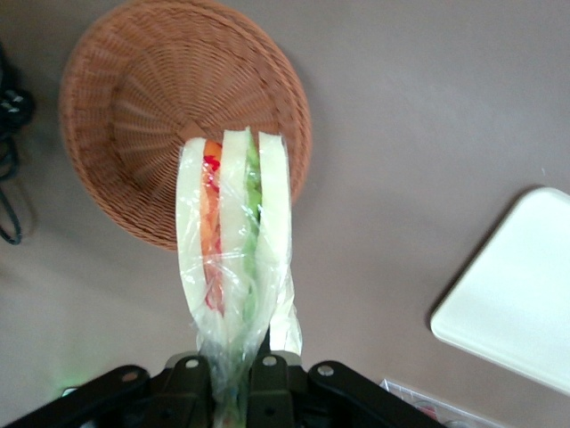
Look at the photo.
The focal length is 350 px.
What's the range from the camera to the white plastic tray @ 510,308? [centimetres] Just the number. 51.7
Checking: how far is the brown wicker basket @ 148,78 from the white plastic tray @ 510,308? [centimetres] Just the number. 59.9
